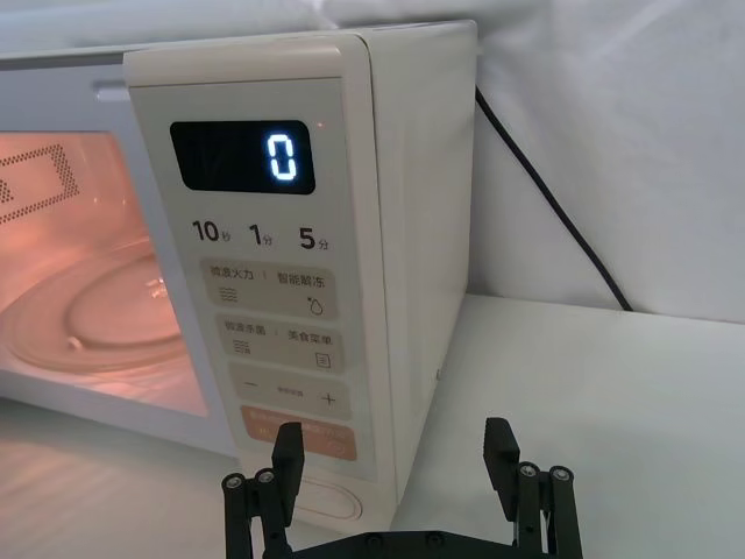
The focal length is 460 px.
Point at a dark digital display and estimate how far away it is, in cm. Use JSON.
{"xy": [231, 156], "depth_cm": 15.5}
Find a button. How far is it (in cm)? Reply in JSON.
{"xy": [272, 387], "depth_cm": 20.8}
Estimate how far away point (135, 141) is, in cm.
16.5
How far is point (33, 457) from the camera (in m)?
0.330
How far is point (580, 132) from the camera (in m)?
0.380
